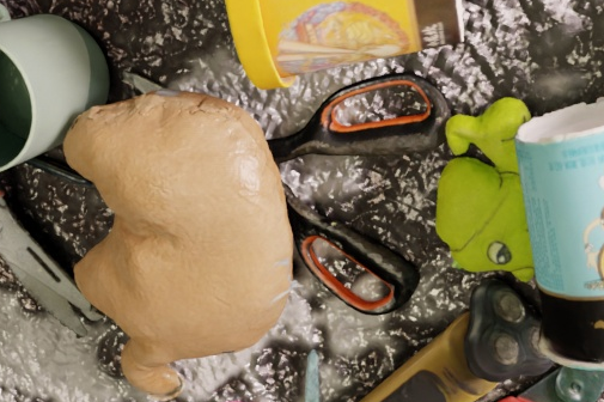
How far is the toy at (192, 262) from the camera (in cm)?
67.0
